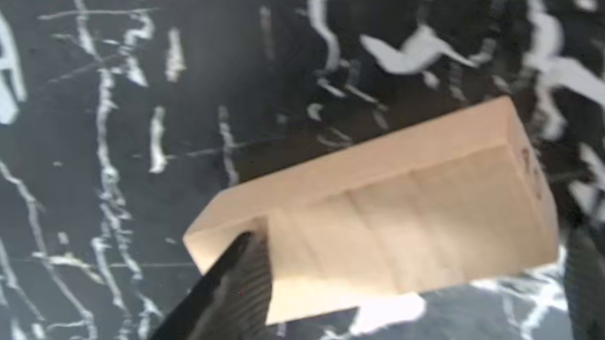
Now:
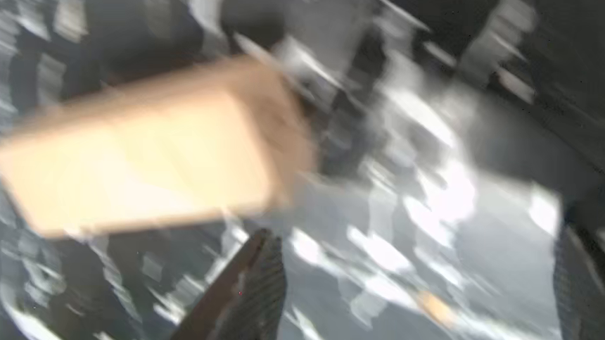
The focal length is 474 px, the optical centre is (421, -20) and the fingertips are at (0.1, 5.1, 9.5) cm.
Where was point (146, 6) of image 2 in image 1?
[263, 29]
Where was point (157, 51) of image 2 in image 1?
[275, 76]
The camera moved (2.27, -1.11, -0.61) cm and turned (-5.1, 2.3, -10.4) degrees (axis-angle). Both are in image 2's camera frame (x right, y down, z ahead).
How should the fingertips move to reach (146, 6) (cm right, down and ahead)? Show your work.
In image 1: (263, 29)
Lens distortion: small
Corrected for the turn = (263, 29) rotated by (5.1, -2.3, 10.4) degrees = (240, -44)
Parallax in x = 240 − 146 = 94 px
Pixels from centre = 240 − 421 = -181 px
Depth = (focal length × move right − pixels from centre × move ahead) ÷ parallax = (474 × 2.27 − (-181) × (-0.61)) ÷ 94 = (1075.98 − 110.41) ÷ 94 = 965.57 ÷ 94 = 10.3 cm
Right of the camera = (x − centre x) × depth ÷ focal length = (146 − 421) × 10.3 ÷ 474 = -6.0 cm
Down from the camera = (y − centre y) × depth ÷ focal length = (6 − (-20)) × 10.3 ÷ 474 = 0.6 cm
From the fingertips = (right, down, depth) − fingertips = (-6.0, 0.6, 10.3) − (0.1, 5.1, 9.5) = (-6.1, -4.5, 0.8) cm
If I closed now, would that point be between the fingertips? no
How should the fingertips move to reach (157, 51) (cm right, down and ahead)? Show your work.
In image 1: (275, 76)
Lens distortion: small
Corrected for the turn = (275, 76) rotated by (5.1, -2.3, 10.4) degrees = (245, 4)
Parallax in x = 245 − 157 = 88 px
Pixels from centre = 245 − 421 = -176 px
Depth = (focal length × move right − pixels from centre × move ahead) ÷ parallax = (474 × 2.27 − (-176) × (-0.61)) ÷ 88 = (1075.98 − 107.36) ÷ 88 = 968.62 ÷ 88 = 11.0 cm
Right of the camera ≈ -6.1 cm
Down from the camera ≈ 1.5 cm
From the fingertips = (right, down, depth) − fingertips = (-6.1, 1.5, 11.0) − (0.1, 5.1, 9.5) = (-6.2, -3.6, 1.5) cm
If I closed now, would that point be between the fingertips? no
